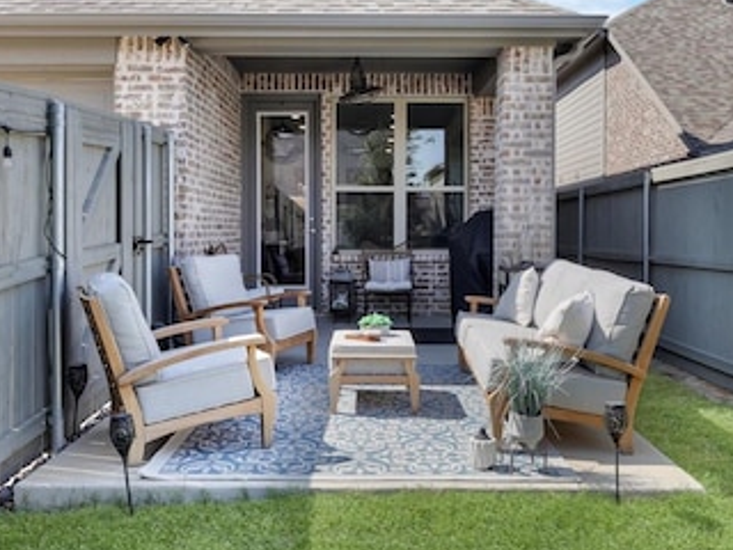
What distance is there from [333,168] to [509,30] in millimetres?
3474

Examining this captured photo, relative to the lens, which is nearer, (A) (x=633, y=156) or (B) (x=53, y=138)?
(B) (x=53, y=138)

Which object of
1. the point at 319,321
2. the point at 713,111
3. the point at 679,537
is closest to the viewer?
the point at 679,537

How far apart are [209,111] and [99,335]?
14.5 feet

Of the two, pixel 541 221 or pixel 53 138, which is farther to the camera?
pixel 541 221

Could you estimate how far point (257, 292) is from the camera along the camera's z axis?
26.7 ft

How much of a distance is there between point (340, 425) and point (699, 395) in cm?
298

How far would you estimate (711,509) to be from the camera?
3923mm

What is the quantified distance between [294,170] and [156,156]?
3.27 meters

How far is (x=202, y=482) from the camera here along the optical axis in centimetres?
415

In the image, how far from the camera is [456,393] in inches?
246

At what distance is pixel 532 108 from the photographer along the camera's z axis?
754 cm

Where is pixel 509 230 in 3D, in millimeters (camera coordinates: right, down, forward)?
(1324, -420, 7709)

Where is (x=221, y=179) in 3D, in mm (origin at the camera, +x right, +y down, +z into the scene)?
(-1565, -1033, 8995)

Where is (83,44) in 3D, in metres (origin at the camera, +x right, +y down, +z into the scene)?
(-2.57, -2.10, 7.54)

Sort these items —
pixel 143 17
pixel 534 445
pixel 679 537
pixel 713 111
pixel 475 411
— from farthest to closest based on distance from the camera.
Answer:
1. pixel 713 111
2. pixel 143 17
3. pixel 475 411
4. pixel 534 445
5. pixel 679 537

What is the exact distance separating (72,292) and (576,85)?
42.1 feet

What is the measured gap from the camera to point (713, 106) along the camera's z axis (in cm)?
1165

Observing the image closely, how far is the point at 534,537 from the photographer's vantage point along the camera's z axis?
359 cm

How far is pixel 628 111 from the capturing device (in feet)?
42.5

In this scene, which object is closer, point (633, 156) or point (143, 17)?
point (143, 17)

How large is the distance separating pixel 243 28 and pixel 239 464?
409 centimetres

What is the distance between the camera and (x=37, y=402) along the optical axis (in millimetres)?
4791
